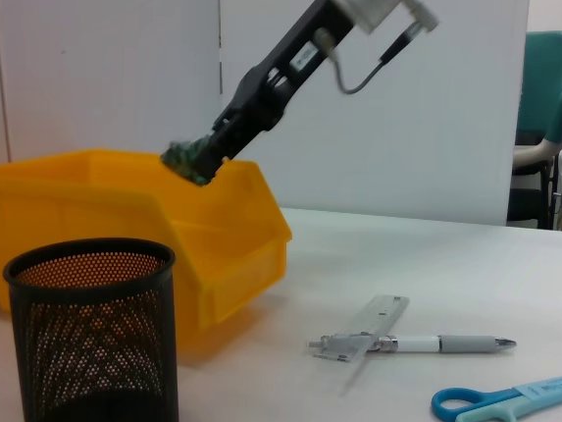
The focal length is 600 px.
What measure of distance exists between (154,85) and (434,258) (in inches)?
14.53

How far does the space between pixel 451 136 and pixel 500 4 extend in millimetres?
163

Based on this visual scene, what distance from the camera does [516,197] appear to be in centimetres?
204.0

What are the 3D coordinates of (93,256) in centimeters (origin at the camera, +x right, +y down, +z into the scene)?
(-10.6, 2.6, 34.1)

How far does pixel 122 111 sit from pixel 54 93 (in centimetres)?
10.4

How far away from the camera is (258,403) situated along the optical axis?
361 mm

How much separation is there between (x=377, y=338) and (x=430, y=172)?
0.41 m

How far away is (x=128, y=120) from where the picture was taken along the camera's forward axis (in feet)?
2.14

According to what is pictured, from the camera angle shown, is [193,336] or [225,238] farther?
[225,238]

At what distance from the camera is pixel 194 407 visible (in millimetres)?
358

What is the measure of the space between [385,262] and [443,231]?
0.15 m

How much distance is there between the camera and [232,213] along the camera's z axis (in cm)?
51.0

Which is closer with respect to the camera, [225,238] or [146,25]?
[225,238]

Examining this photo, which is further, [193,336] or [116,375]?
[193,336]

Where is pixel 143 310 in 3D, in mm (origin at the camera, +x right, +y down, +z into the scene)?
(-65, 48, 285)

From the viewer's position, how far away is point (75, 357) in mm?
277

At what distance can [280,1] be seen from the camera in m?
0.80

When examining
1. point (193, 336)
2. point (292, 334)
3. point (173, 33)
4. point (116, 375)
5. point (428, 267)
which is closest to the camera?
point (116, 375)

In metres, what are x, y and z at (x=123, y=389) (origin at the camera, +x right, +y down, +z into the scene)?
(-0.076, 0.086, 0.288)

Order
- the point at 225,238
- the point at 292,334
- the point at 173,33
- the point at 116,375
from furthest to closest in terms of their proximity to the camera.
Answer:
the point at 173,33, the point at 225,238, the point at 292,334, the point at 116,375

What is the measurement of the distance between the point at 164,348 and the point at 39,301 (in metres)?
0.07

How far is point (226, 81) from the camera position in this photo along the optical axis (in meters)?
0.85

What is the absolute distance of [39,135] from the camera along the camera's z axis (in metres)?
0.53
